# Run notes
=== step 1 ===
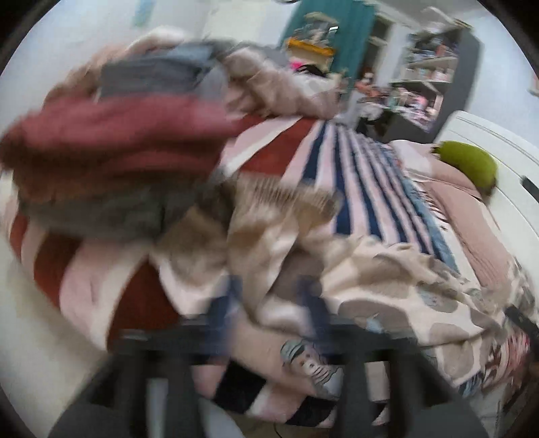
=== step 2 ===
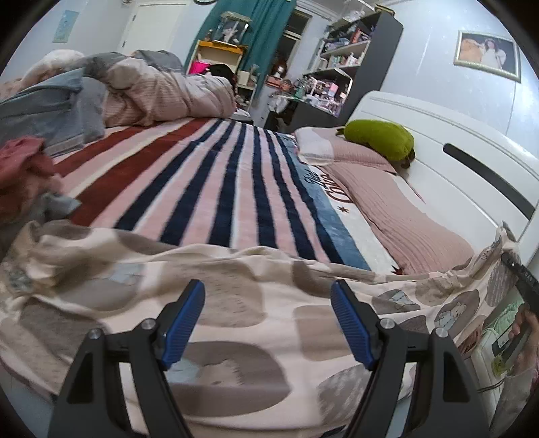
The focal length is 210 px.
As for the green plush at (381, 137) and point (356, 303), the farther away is the green plush at (381, 137).
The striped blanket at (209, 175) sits 438 millimeters from the camera.
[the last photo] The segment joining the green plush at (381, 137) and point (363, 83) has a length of 860 millimeters.
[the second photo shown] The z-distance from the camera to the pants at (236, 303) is 197 millimeters.
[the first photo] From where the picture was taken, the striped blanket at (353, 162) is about 583 millimeters away.
